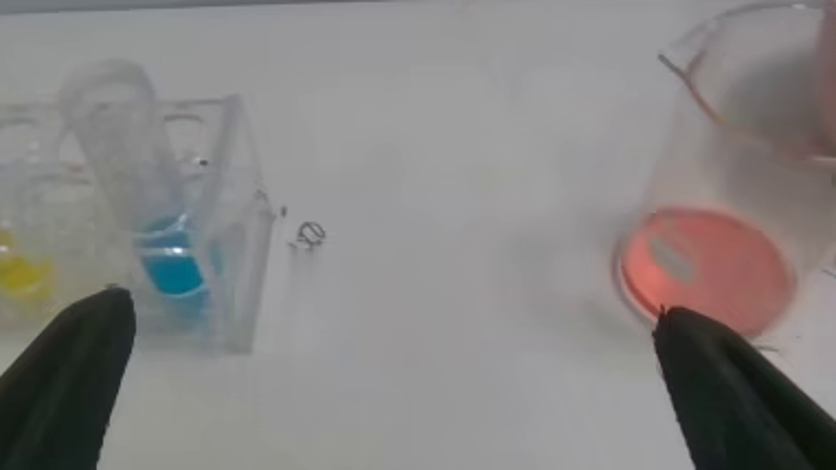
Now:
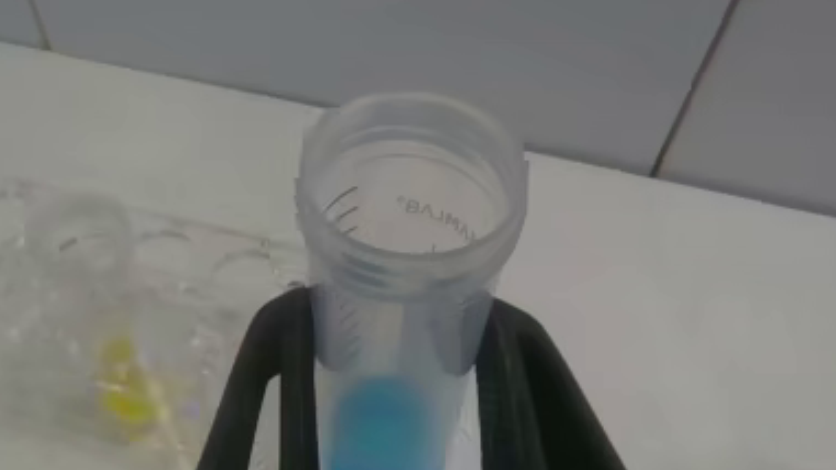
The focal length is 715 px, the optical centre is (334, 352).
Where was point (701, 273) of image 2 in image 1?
[524, 67]
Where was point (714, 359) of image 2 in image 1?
[543, 134]
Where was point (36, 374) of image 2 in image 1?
out of view
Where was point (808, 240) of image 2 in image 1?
[618, 18]
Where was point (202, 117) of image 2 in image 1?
[48, 40]
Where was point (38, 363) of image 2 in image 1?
out of view
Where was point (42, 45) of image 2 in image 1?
out of view
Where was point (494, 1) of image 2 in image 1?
out of view
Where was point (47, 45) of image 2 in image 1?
out of view
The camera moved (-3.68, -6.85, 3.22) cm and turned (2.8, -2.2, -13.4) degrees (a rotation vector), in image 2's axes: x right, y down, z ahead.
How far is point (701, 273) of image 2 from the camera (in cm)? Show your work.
Same point in image 1: (524, 67)
Lens distortion: small
Corrected for the turn = (524, 67) rotated by (-2.8, 2.2, 13.4) degrees = (607, 157)
Parallax in y = 157 - 273 = -116 px
Pixels from centre = 157 - 352 = -195 px
Depth = (focal length × move down - pixels from centre × move ahead) / parallax = (715 × (-6.85) - (-195) × 3.22) / (-116) = (-4897.75 - (-627.9)) / (-116) = -4269.85 / (-116) = 36.8 cm
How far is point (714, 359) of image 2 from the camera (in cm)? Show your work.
Same point in image 1: (543, 134)
Lens distortion: small
Corrected for the turn = (543, 134) rotated by (-2.8, 2.2, 13.4) degrees = (611, 226)
Parallax in y = 226 - 359 = -133 px
Pixels from centre = 226 - 352 = -126 px
Depth = (focal length × move down - pixels from centre × move ahead) / parallax = (715 × (-6.85) - (-126) × 3.22) / (-133) = (-4897.75 - (-405.72)) / (-133) = -4492.03 / (-133) = 33.8 cm
